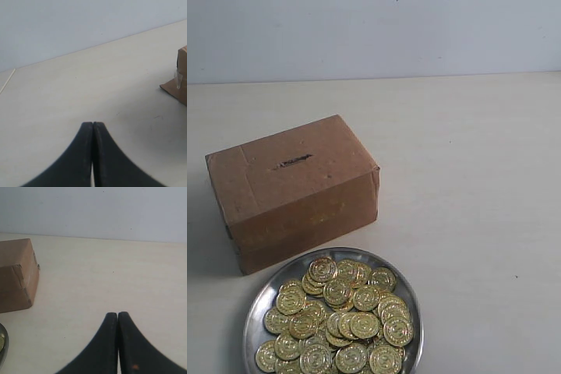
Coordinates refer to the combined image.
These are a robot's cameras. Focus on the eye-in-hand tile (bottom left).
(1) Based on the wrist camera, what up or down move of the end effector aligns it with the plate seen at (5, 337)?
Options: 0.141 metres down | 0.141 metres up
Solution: 0.141 metres down
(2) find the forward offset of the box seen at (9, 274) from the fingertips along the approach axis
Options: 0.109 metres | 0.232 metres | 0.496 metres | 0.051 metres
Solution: 0.232 metres
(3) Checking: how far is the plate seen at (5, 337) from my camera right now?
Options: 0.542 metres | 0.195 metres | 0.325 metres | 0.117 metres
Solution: 0.325 metres
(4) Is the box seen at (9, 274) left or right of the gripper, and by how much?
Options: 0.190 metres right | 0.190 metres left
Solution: 0.190 metres left
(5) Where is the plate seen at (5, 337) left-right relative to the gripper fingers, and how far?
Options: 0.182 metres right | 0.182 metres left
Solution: 0.182 metres left
